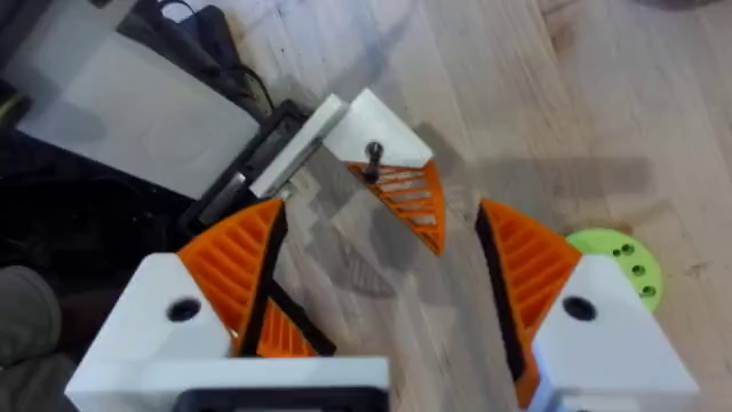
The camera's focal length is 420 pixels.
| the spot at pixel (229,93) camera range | 260 mm |
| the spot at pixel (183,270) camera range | 125 mm |
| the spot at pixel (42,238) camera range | 1354 mm |
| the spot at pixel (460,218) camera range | 401 mm |
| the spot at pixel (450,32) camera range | 387 mm |
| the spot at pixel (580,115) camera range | 363 mm |
